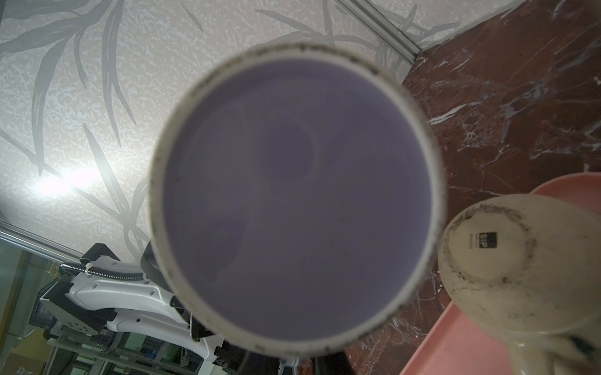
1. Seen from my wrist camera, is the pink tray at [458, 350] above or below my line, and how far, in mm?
134 mm down
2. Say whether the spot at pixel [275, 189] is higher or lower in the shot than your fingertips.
higher
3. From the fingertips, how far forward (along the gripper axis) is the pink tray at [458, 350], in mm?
53 mm
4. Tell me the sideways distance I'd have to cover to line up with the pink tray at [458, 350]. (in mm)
161 mm right
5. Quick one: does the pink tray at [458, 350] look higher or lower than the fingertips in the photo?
lower
